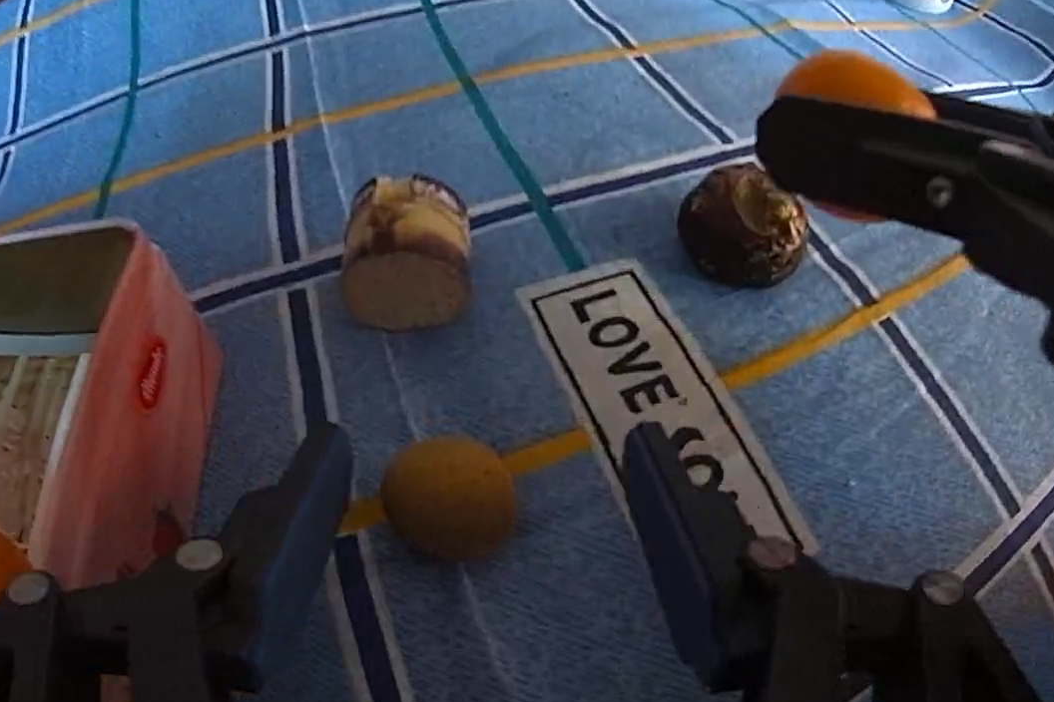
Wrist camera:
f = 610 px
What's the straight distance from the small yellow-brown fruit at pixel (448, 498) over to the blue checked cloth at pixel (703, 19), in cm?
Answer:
Approximately 26.8 cm
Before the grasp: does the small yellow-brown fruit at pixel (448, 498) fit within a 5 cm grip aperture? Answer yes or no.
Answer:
Yes
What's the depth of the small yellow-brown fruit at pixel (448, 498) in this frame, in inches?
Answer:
Approximately 4.4 in
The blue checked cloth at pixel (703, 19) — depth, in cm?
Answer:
Approximately 27.7 cm
